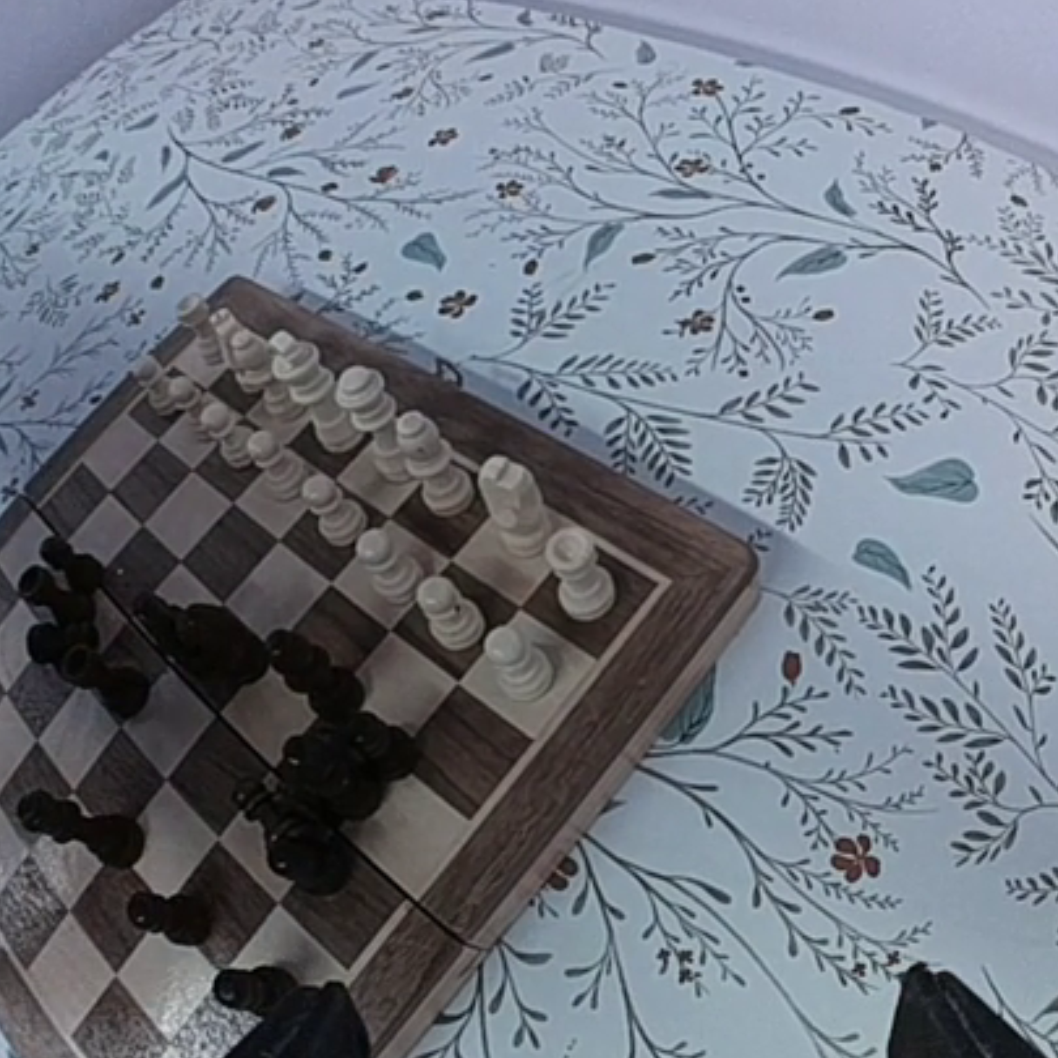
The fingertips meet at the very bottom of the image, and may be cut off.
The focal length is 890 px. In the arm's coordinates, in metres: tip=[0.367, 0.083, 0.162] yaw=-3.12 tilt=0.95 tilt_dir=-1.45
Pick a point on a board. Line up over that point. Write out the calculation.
Board: at (468, 834)
Spot straight below the gripper: (701, 1020)
Error right in the image ≈ -0.061 m
Error up in the image ≈ 0.052 m
Image right, in the arm's axes = (cos(yaw), sin(yaw)) = (cos(-3.12), sin(-3.12)) = (-1.000, -0.022)
Image up, in the arm's axes = (-sin(yaw), cos(yaw)) = (0.022, -1.000)
Move = error right × image right + error up × image up = -0.061 × (-1.000, -0.022) + 0.052 × (0.022, -1.000) = (0.062, -0.051) m
New position = tip + move = (0.367, 0.083) + (0.062, -0.051) = (0.429, 0.032) m
Length of the move = √(0.062² + (-0.051)²) = 0.080 m
Lined up to begin with (within 0.02 m)? 0.080 ≥ 0.02, so no
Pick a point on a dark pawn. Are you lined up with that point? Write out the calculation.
Dark pawn: at (116, 839)
Spot straight below the gripper: (701, 1020)
Error right in the image ≈ -0.177 m
Error up in the image ≈ 0.047 m
Image right, in the arm's axes = (cos(yaw), sin(yaw)) = (cos(-3.12), sin(-3.12)) = (-1.000, -0.022)
Image up, in the arm's axes = (-sin(yaw), cos(yaw)) = (0.022, -1.000)
Move = error right × image right + error up × image up = -0.177 × (-1.000, -0.022) + 0.047 × (0.022, -1.000) = (0.178, -0.043) m
New position = tip + move = (0.367, 0.083) + (0.178, -0.043) = (0.545, 0.040) m
Length of the move = √(0.178² + (-0.043)²) = 0.183 m
Lined up (within 0.02 m)? 0.183 ≥ 0.02, so no
